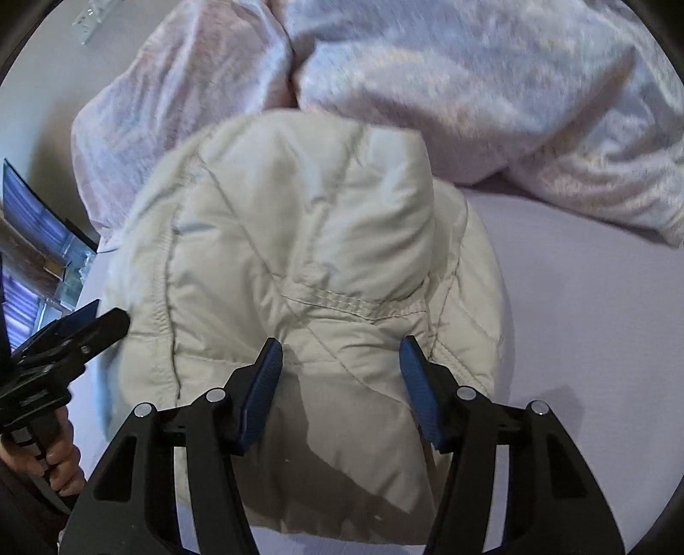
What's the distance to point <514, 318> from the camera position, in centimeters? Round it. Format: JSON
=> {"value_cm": 16}
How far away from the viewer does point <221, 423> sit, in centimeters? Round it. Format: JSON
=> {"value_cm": 6}
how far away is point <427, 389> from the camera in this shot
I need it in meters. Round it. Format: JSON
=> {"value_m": 0.08}
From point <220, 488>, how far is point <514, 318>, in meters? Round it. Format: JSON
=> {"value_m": 0.19}
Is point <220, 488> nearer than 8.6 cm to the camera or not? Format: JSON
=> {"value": true}
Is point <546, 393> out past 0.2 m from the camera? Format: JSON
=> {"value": false}
